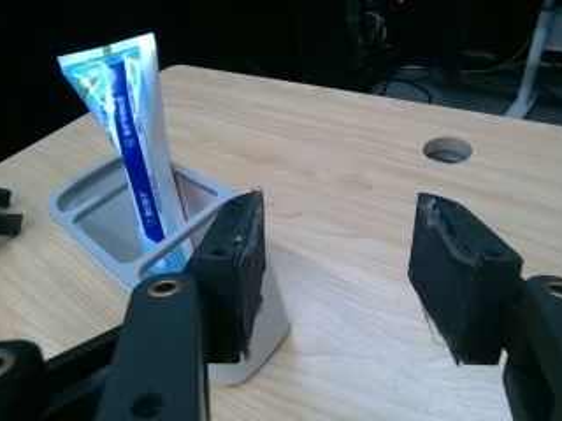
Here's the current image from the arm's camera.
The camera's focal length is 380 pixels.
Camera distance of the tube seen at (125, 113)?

21.9 centimeters

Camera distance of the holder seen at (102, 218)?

25.8 centimeters

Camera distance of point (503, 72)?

171.7 centimeters

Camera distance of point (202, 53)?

144.7 centimeters

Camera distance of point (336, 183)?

39.1 centimeters

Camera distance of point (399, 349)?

25.1 centimeters

